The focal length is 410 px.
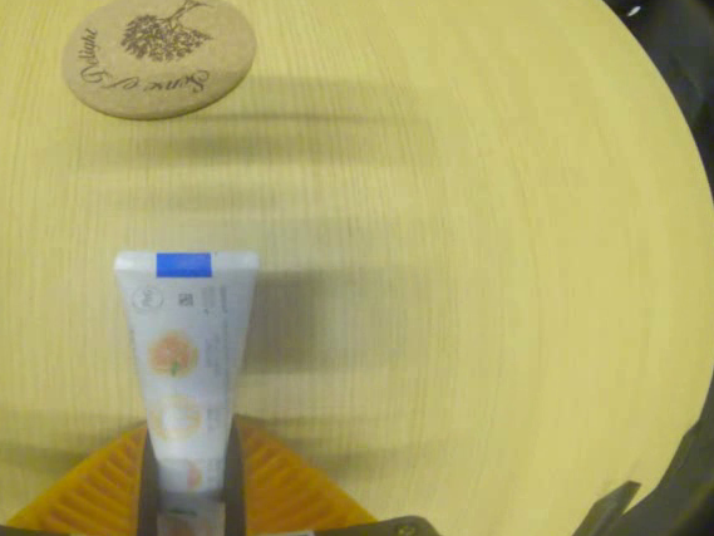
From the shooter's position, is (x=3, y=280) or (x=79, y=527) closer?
(x=79, y=527)

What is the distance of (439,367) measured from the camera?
0.534ft

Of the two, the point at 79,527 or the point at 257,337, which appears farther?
the point at 257,337

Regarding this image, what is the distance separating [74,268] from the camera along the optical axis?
0.125 metres

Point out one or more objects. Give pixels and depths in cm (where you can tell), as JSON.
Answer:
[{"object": "toothpaste", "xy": [180, 357]}, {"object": "coaster", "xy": [158, 54], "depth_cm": 14.8}]

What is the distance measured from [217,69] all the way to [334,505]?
18.6cm

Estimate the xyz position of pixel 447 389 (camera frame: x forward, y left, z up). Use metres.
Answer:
(0.163, -0.041, -0.053)

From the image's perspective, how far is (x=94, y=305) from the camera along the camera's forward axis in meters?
0.126

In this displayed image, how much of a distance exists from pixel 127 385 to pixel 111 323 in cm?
2.7

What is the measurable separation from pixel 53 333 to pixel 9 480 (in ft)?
0.261

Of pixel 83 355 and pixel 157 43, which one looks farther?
pixel 157 43

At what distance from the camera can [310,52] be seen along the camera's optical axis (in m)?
0.170

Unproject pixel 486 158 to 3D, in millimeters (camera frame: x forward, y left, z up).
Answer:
(185, -66, 56)

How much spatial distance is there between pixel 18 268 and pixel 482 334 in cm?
19.1

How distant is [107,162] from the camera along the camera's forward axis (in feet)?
0.442

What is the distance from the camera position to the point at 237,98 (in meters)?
0.156

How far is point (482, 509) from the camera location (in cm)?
16.5

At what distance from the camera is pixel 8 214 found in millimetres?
119
